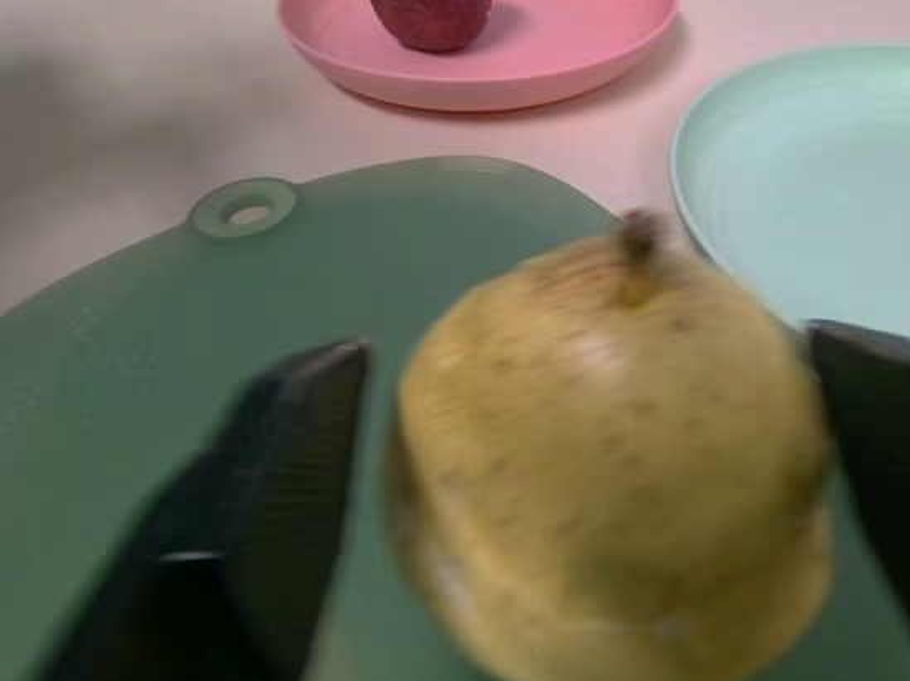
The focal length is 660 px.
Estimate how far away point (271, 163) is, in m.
0.255
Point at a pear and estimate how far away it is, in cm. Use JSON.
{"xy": [609, 453], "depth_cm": 7.4}
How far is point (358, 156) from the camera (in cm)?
25.7
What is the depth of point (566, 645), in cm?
7.6
